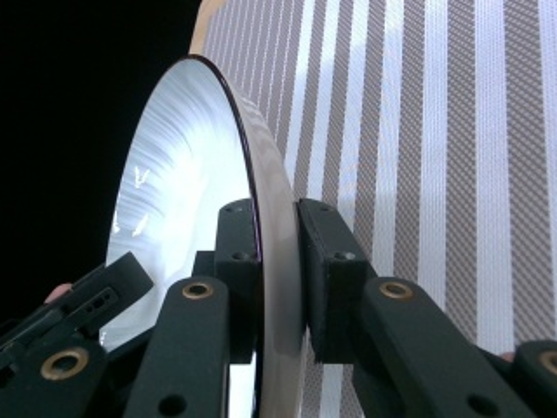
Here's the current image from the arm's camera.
Question: Is the placemat seen at (442, 131) located more distant from the camera compared to the spot at (509, 298)? True or false?
Answer: True

Question: Which is the more faraway one, the plate seen at (180, 190) or the spot at (502, 338)?
Answer: The plate seen at (180, 190)

Question: How far is the placemat seen at (442, 131) from the plate seen at (180, 190)?
Answer: Around 0.137 metres

Question: From the camera, how far is the spot at (540, 161)?
Answer: Around 0.142 metres

Question: What distance is the spot at (340, 235) from the camera at?
Answer: Around 0.084 metres

Question: distance camera the spot at (489, 342)
Answer: Around 0.138 metres

Question: Is the spot at (458, 281) further away from the camera than the spot at (187, 213)? True or false?
Answer: False

